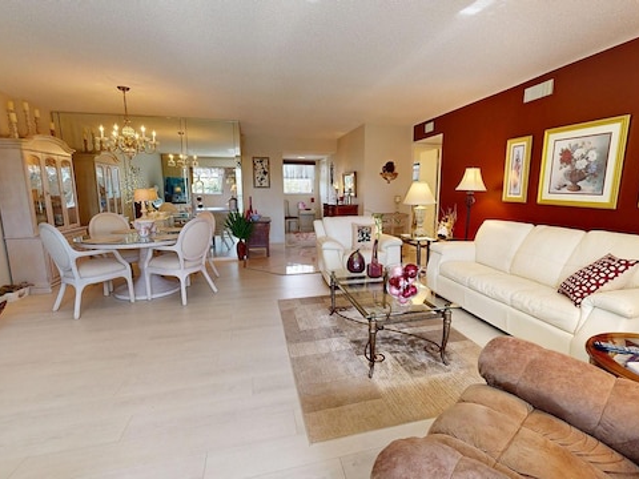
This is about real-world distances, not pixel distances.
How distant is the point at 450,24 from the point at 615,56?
5.31 ft

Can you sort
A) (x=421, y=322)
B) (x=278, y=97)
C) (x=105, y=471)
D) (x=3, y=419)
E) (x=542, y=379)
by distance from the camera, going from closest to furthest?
(x=542, y=379) → (x=105, y=471) → (x=3, y=419) → (x=421, y=322) → (x=278, y=97)

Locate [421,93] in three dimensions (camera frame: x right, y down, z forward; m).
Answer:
(1.31, -1.85, 3.95)

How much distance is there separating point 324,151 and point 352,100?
3.74 meters

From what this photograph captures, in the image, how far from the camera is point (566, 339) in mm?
2096

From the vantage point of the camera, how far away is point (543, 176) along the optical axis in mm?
3304

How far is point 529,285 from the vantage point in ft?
8.62

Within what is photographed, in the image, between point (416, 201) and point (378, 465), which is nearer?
point (378, 465)

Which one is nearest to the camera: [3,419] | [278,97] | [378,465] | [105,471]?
[378,465]

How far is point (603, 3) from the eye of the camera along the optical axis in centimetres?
198

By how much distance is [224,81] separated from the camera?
3607mm

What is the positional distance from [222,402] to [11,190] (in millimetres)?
3999

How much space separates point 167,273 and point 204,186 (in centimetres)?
279

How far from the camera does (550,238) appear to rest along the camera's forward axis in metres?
2.84

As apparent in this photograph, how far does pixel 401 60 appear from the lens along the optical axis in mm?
2932

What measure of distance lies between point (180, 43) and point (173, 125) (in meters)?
3.12

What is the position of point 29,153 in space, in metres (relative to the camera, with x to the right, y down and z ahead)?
(-3.50, -1.05, 4.08)

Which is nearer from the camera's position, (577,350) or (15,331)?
(577,350)

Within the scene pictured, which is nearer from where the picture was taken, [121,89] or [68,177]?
[121,89]

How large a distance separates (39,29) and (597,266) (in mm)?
4515

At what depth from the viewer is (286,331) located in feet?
9.36

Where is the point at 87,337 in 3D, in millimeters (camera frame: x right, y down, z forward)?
(-1973, 835, 2843)

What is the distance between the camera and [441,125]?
515cm
